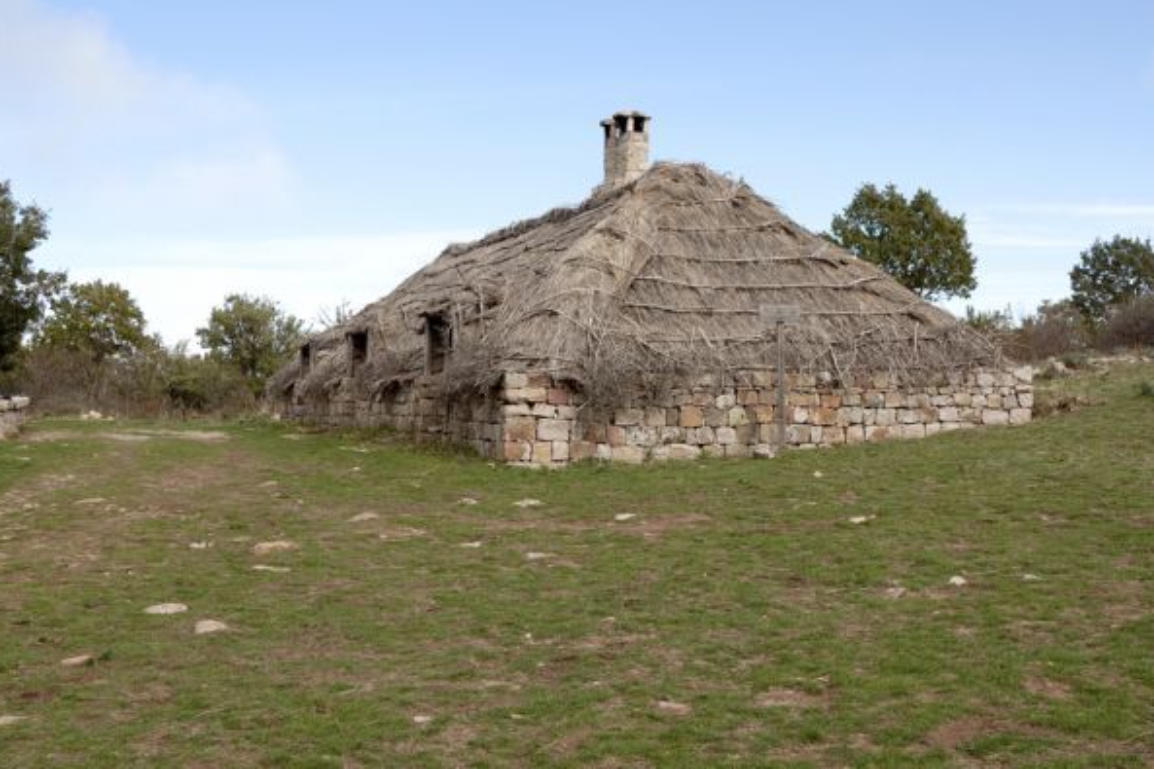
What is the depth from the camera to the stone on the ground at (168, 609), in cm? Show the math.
Edge pixels: (144, 610), (187, 610)
Actual span across the view ≈ 35.3 cm
Apparent span = 187 − 144 = 43 px
Focal length ≈ 1170 px
Distance from the camera = focal length × actual span ÷ apparent span = 1170 × 35.3 ÷ 43 = 960.5 cm
